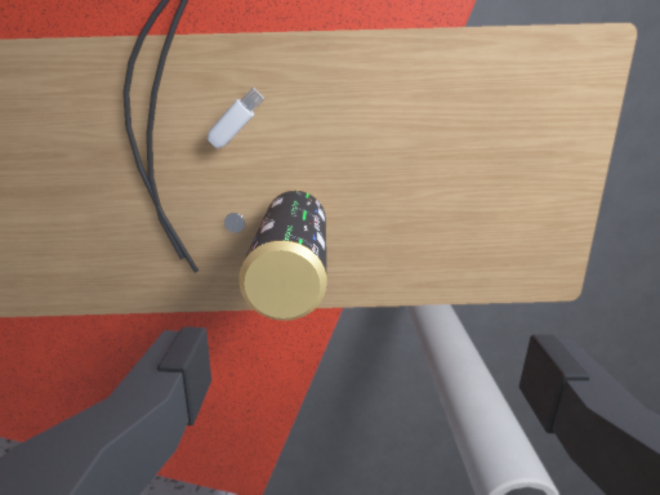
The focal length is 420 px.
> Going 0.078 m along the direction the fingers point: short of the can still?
yes
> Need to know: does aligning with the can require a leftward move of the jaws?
yes
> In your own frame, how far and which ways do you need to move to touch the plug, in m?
left: 0.085 m, up: 0.037 m, forward: 0.254 m
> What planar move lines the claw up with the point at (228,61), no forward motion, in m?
left: 0.090 m, up: 0.079 m
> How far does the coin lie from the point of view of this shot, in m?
0.371 m
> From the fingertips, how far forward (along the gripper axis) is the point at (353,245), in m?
0.270 m
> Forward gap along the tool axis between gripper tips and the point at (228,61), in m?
0.269 m
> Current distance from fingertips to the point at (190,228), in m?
0.306 m
